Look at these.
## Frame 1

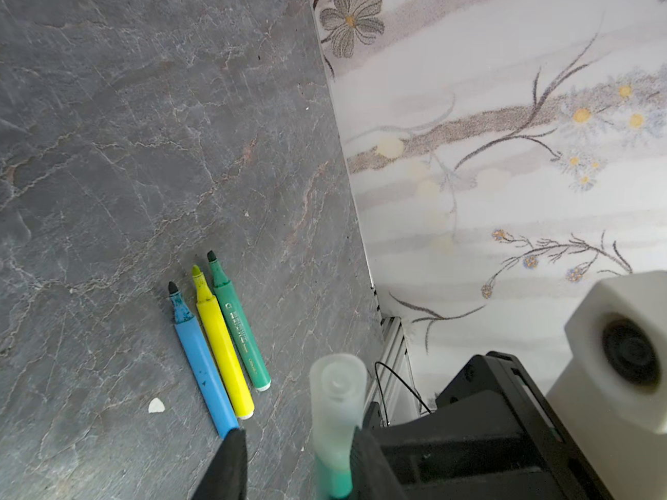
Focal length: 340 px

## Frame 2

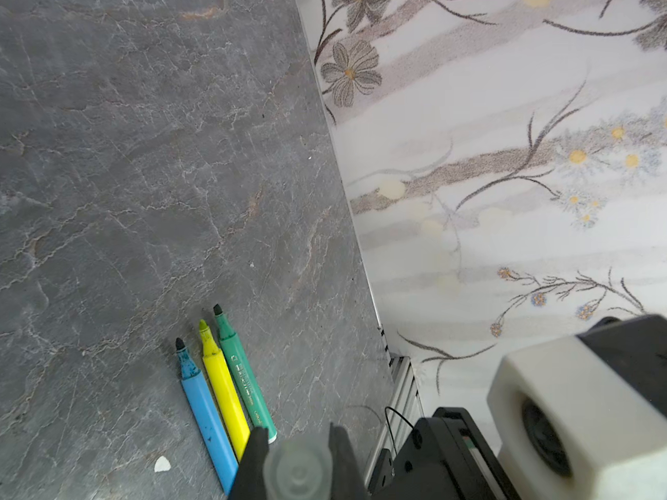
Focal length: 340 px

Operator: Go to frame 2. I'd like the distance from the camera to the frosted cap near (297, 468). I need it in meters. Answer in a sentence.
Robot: Its depth is about 0.075 m.
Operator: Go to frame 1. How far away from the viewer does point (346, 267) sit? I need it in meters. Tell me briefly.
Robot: Around 0.509 m.
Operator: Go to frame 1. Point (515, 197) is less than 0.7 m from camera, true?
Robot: yes
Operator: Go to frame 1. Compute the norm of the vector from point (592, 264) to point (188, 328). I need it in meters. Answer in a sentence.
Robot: My estimate is 0.606 m.
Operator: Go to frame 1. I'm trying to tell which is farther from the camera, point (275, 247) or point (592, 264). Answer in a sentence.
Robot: Point (592, 264) lies farther out.
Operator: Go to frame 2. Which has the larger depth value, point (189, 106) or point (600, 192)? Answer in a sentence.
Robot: That would be point (600, 192).
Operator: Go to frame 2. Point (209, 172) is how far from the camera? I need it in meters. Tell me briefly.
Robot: Around 0.292 m.
